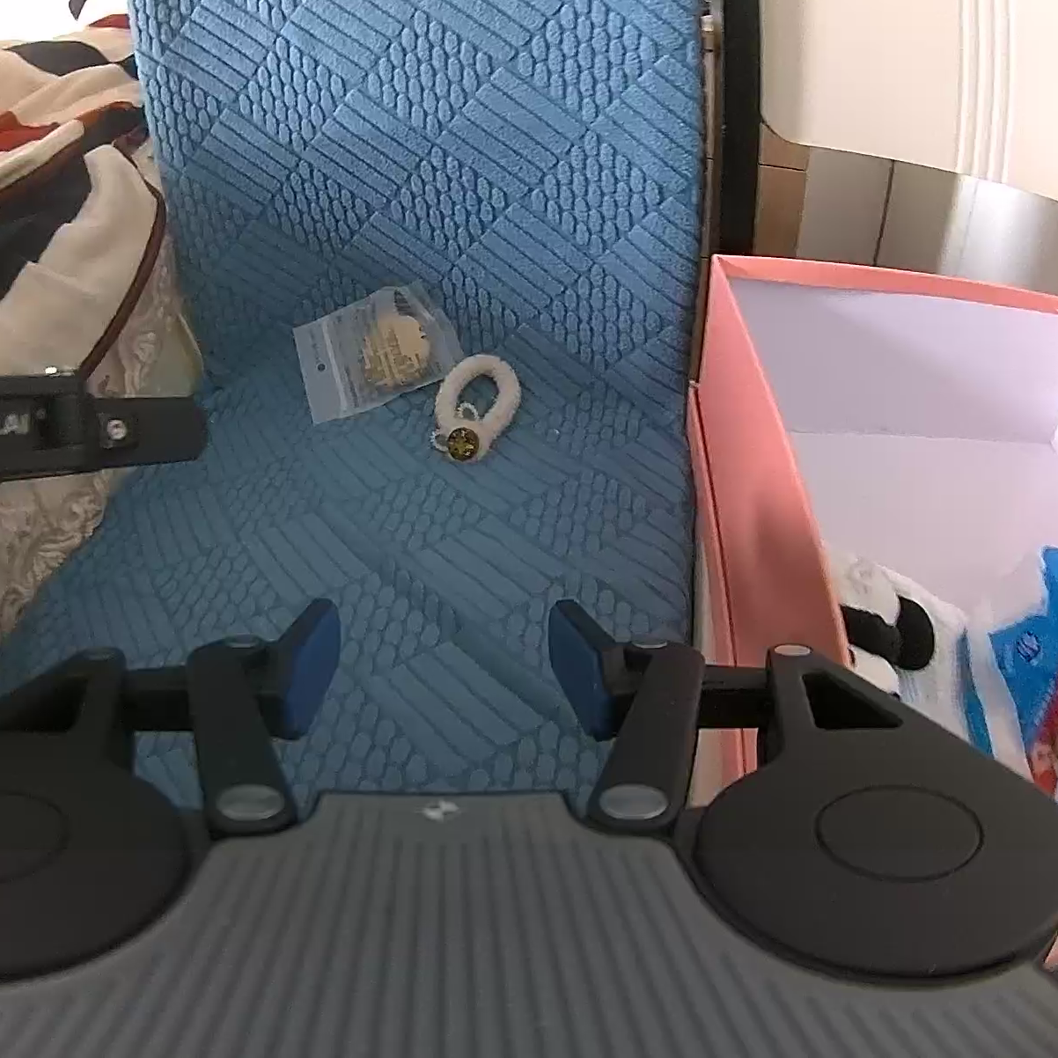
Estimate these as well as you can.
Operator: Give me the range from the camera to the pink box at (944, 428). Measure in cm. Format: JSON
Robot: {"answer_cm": 33.6}
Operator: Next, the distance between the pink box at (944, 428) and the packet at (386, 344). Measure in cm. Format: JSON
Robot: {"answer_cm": 38.4}
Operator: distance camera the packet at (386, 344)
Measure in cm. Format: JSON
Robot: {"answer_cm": 42.8}
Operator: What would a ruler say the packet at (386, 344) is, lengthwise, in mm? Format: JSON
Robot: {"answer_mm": 110}
